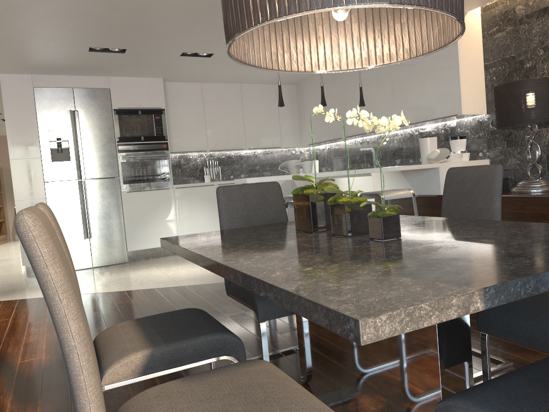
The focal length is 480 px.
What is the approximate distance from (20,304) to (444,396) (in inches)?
177

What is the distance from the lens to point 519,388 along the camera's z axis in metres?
0.99

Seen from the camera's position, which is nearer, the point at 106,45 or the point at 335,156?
the point at 106,45

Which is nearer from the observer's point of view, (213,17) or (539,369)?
(539,369)

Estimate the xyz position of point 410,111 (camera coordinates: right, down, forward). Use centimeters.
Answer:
(156, -109, 538)

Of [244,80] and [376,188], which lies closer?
[376,188]

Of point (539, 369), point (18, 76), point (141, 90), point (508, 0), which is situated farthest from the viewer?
point (141, 90)

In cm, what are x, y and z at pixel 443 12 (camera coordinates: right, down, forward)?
(48, -55, 131)

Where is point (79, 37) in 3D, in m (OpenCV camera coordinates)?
(-1.89, -1.64, 4.89)

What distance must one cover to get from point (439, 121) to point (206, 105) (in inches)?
143

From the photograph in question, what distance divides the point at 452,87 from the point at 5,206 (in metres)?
11.0

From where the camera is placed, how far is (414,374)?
134cm

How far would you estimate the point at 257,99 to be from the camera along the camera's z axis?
772cm

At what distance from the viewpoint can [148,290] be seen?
480cm

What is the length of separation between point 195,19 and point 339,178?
2741mm

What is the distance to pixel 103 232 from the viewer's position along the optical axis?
6639mm

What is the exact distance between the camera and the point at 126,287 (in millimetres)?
5059

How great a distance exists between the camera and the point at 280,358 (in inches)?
104

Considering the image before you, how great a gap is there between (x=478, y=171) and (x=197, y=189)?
17.3 ft

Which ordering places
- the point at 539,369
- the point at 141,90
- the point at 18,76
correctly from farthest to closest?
the point at 141,90
the point at 18,76
the point at 539,369

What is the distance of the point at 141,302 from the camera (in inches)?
171

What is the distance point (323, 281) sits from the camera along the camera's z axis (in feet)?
3.28

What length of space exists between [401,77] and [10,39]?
4032 millimetres
